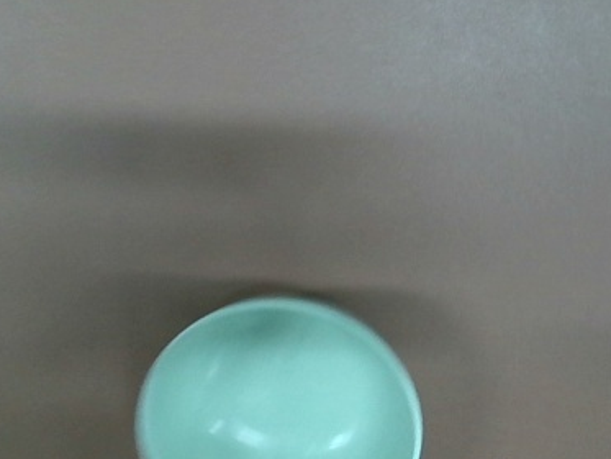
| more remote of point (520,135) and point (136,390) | point (136,390) |
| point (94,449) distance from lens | 36.0 cm |
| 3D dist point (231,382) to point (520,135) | 19.4 cm |
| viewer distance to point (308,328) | 32.6 cm |
